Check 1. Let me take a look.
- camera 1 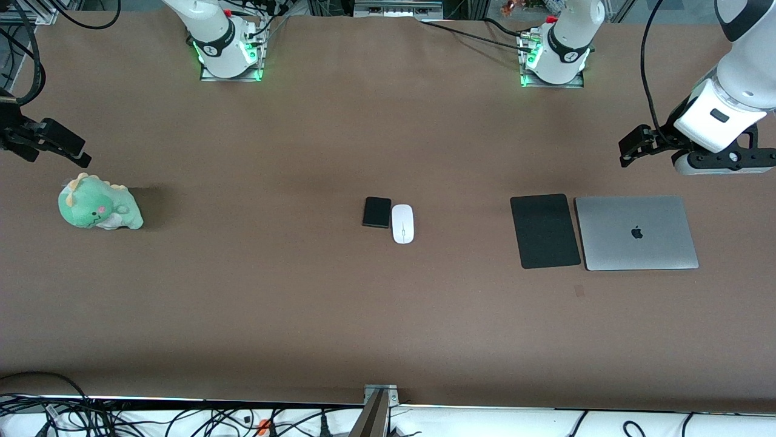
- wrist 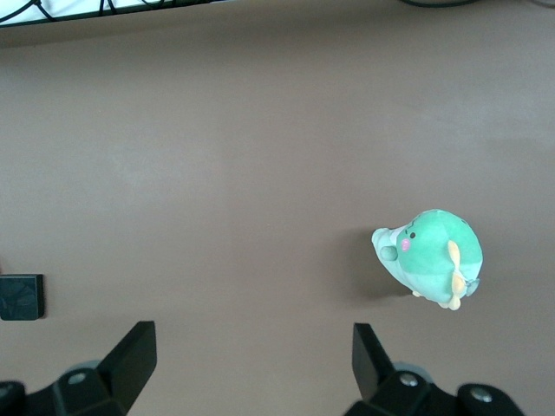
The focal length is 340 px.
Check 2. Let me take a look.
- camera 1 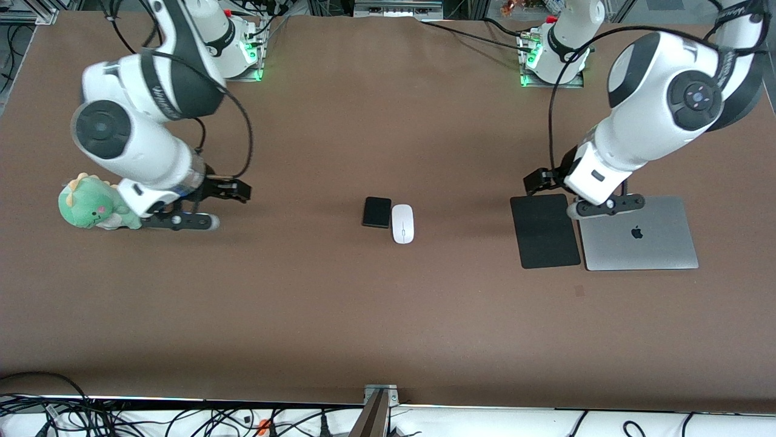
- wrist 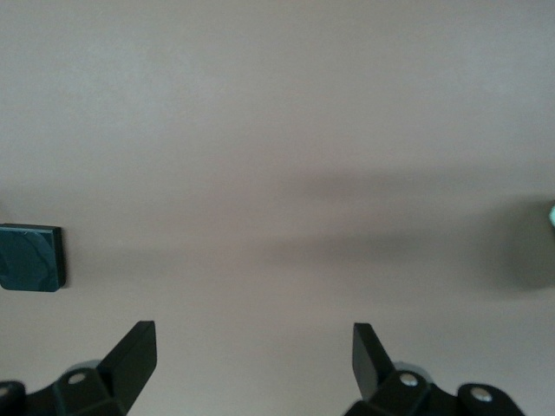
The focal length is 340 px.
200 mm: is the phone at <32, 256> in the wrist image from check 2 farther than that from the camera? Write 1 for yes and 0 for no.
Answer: 1
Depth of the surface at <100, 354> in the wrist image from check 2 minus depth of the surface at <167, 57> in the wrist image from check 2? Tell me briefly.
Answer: Approximately 94 mm.
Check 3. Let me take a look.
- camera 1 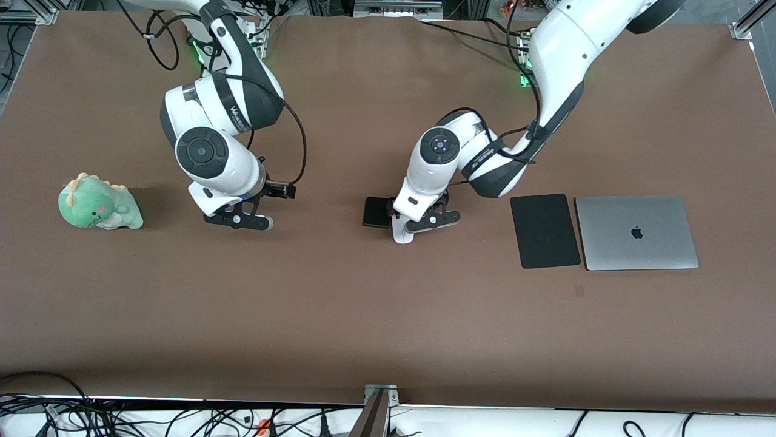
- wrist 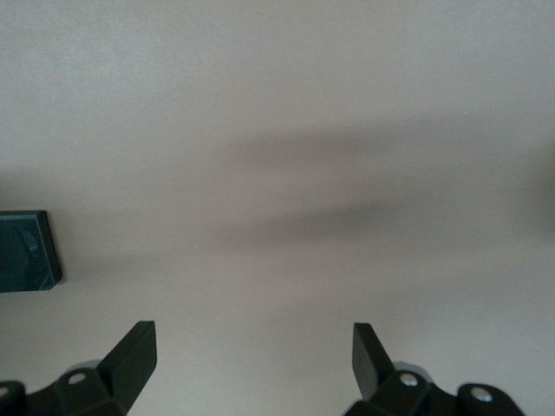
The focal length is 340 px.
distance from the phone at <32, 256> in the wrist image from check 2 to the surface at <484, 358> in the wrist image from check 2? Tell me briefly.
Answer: About 618 mm apart.
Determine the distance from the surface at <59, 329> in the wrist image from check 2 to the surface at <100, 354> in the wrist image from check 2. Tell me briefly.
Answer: roughly 64 mm
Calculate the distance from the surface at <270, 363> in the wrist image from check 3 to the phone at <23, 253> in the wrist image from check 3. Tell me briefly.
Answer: They're about 303 mm apart.
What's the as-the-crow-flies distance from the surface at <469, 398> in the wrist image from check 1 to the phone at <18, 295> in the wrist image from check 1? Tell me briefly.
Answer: Estimated: 754 mm.
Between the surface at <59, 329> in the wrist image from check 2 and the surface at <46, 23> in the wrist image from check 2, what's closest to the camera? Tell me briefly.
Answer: The surface at <46, 23> in the wrist image from check 2, by the look of it.
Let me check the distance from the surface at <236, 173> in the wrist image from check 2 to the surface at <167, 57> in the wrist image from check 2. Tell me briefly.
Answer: ~148 mm
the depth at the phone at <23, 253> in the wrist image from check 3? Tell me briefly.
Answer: Estimated at 329 mm.
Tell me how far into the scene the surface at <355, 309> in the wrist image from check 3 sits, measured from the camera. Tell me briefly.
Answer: The depth is 411 mm.
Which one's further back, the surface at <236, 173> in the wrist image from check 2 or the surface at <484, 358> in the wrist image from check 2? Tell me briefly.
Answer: I'd go with the surface at <484, 358> in the wrist image from check 2.
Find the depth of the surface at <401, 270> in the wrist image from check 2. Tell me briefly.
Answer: Looks like 437 mm.
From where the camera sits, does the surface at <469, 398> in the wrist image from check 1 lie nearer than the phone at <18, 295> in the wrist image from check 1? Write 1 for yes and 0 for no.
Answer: 1
